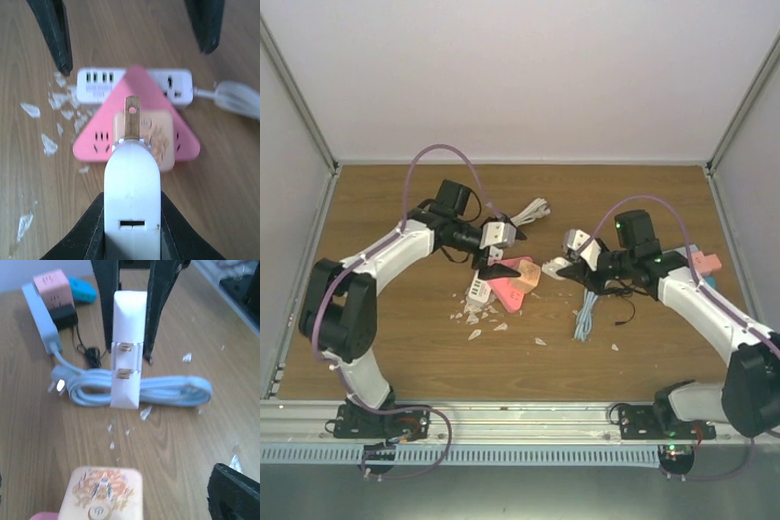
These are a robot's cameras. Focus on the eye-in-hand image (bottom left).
depth of the cream cube adapter @ (100, 498)
163 mm
What gripper opening do I need for the plug @ (126, 339)?
16 mm
Need the farther of the plug @ (126, 339) and the grey strip @ (43, 315) from the camera.
The grey strip
How far does the plug @ (126, 339) extend at its longest?
61 mm
